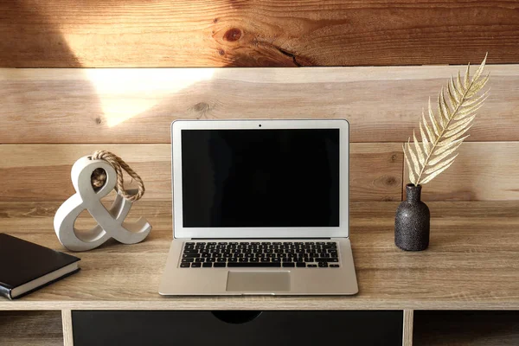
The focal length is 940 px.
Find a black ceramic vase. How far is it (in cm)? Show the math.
Location: (412, 221)
Opposite edges: (411, 250), (413, 184)
Size in the image = sqrt((413 - 411)^2 + (250 - 184)^2) = 66 px
Physical size ≈ 11.8 cm
Depth = focal length * physical size / size in the image = 940 * 11.8 / 66 = 168.1 cm
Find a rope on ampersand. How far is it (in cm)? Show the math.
Location: (118, 169)
Opposite edges: (92, 155), (142, 195)
Size in the image = sqrt((142 - 92)^2 + (195 - 155)^2) = 64 px
Physical size ≈ 11.7 cm
Depth = focal length * physical size / size in the image = 940 * 11.7 / 64 = 171.8 cm
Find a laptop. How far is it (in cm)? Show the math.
Location: (259, 209)
Opposite edges: (173, 228), (348, 190)
Size in the image = sqrt((348 - 173)^2 + (228 - 190)^2) = 179 px
Physical size ≈ 32.8 cm
Depth = focal length * physical size / size in the image = 940 * 32.8 / 179 = 172.2 cm
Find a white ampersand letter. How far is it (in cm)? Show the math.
Location: (97, 211)
Opposite edges: (72, 166), (124, 243)
Size in the image = sqrt((124 - 72)^2 + (243 - 166)^2) = 93 px
Physical size ≈ 16.8 cm
Depth = focal length * physical size / size in the image = 940 * 16.8 / 93 = 169.8 cm
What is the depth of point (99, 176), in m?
1.689
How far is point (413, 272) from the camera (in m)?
1.590
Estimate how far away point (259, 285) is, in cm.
154.4
